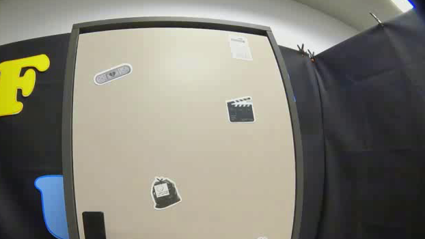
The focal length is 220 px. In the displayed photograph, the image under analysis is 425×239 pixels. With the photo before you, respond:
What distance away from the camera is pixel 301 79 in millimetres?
1078

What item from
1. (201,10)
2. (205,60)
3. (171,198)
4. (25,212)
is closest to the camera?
(171,198)

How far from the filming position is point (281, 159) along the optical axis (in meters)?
0.35

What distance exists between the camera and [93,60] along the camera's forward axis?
12.30 inches

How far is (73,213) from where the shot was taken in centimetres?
24.3

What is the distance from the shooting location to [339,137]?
908 mm

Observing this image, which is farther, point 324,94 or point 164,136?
point 324,94

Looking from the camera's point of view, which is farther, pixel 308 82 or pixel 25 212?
pixel 308 82

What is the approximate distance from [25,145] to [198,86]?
67.8 centimetres

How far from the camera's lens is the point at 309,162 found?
96.7cm

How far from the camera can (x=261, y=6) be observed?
3.858ft

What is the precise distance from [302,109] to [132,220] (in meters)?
0.97

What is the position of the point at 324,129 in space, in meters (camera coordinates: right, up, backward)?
(0.550, -0.026, -0.998)

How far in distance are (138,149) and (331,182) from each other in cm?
93.9

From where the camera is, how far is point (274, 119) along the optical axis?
359 millimetres

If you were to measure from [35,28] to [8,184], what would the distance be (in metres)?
0.80

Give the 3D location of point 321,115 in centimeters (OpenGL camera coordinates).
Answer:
(54.7, 4.7, -102.4)

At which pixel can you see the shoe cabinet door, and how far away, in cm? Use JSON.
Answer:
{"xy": [184, 178], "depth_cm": 29.8}
